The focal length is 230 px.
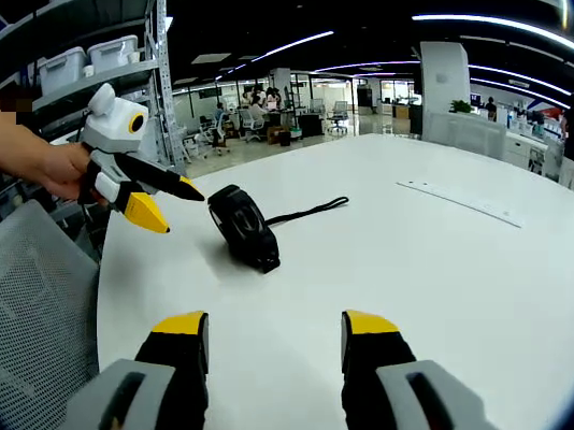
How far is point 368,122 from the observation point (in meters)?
5.036

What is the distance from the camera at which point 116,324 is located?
0.180m

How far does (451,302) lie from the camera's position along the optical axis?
0.177 metres

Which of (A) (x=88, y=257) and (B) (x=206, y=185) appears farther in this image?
(B) (x=206, y=185)

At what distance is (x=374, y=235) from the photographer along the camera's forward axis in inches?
11.83

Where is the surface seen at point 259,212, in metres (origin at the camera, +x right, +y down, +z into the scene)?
(-0.031, -0.003, 0.259)

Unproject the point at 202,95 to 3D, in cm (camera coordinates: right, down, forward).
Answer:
(-213.3, -305.0, 493.0)

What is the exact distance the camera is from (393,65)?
14.441ft

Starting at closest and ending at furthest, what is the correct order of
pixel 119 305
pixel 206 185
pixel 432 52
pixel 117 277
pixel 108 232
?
pixel 119 305
pixel 117 277
pixel 108 232
pixel 206 185
pixel 432 52

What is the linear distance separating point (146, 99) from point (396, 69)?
5649 mm

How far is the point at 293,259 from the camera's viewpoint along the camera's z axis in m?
0.276

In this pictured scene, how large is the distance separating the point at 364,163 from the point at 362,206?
269mm

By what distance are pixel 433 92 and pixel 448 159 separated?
478.0cm

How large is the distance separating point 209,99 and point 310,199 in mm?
5819

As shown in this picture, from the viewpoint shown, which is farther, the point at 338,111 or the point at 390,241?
the point at 338,111

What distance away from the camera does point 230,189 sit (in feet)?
0.861

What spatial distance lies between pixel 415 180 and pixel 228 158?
3764 millimetres

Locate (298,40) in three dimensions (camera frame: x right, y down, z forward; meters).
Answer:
(0.302, -3.920, 4.013)

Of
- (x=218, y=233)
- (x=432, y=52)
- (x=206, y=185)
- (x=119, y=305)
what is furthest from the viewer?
(x=432, y=52)

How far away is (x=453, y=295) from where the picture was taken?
185 millimetres

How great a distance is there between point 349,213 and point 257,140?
5.012 meters

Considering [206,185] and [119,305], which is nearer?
[119,305]

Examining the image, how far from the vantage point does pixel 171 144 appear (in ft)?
3.048
